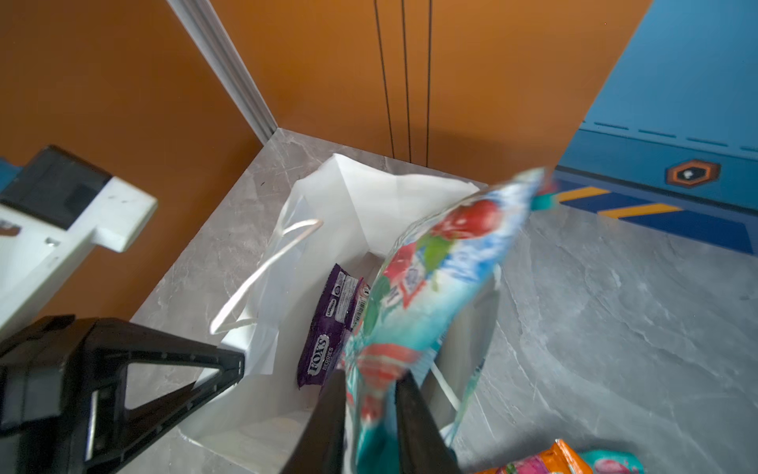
- How far left or right of the fingertips is the purple packet located at (x=338, y=295)? Measure in centimetres. Reply in plain English.
- Around 4.2 cm to the left.
- For this image, determine the depth of the purple packet located at (x=338, y=295). Measure in centimetres. Reply in plain English.
- Its depth is about 32.0 cm.
